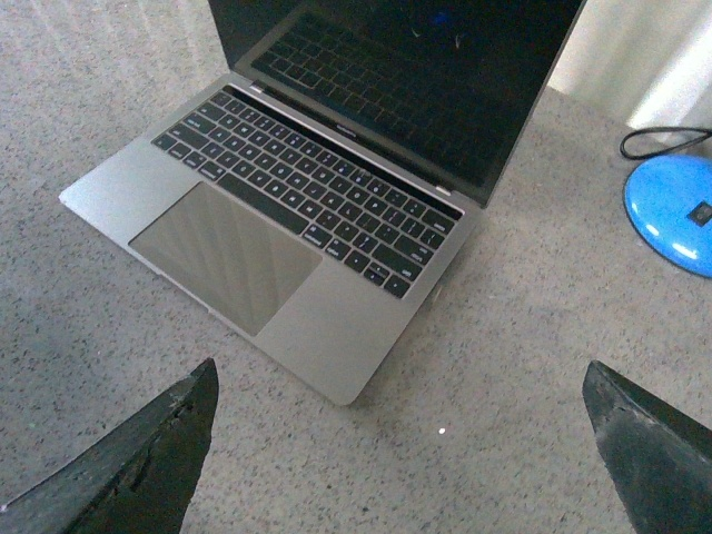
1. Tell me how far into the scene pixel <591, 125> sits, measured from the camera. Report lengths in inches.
~18.5 inches.
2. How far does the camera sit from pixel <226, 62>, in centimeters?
~45.4 centimeters.
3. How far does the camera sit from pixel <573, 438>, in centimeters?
~30.6 centimeters.
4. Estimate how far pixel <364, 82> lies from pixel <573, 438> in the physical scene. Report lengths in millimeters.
~310 millimeters.
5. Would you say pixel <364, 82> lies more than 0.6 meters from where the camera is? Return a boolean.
False
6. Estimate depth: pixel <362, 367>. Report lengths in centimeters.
~31.1 centimeters.
